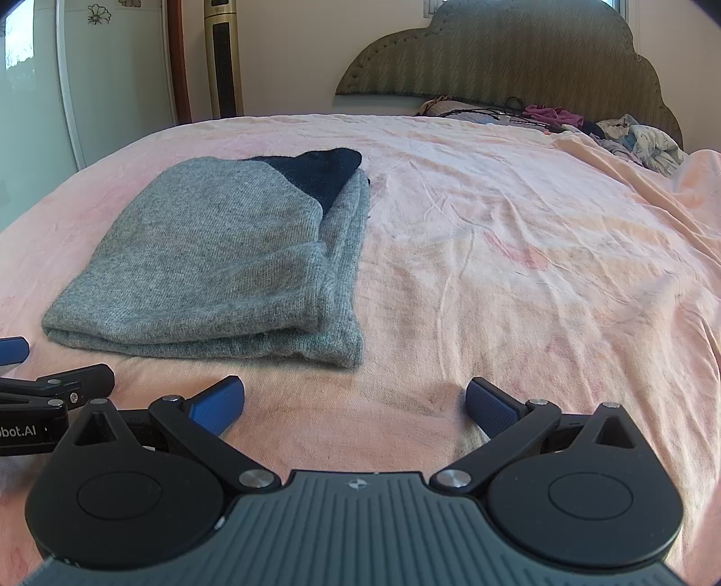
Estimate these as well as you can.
How far does point [595, 149] lie from the point of view of this shot? About 46.1 cm
Give me the range from the camera to point [581, 110]. About 117.6 cm
Of point [247, 492] and point [271, 23], which is a longer way from the camera? Point [271, 23]
Could you check if point [187, 429] is closer to the camera than 20 cm? Yes or no? Yes
Does point [308, 455] or point [486, 61] sit farther from the camera? Point [486, 61]
